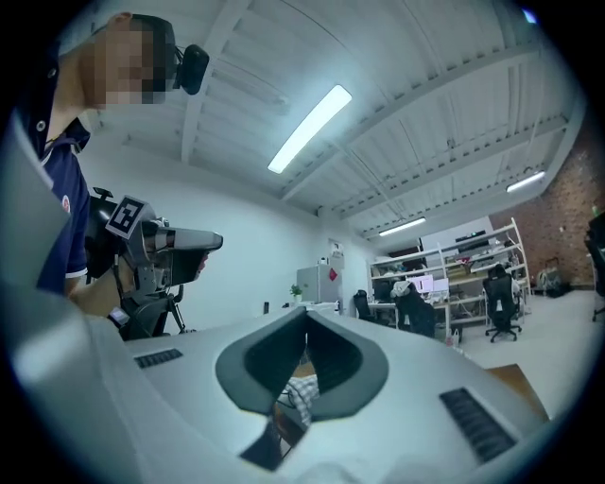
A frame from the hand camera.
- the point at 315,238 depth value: 2.80 metres.
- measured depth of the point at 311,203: 2.97 metres.
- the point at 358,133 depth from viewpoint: 1.31 metres.
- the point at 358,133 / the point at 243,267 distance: 2.15 metres.
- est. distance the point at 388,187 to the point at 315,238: 1.73 metres.
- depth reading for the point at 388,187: 2.34 metres.
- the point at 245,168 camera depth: 1.99 metres.
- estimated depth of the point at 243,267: 1.78 metres.
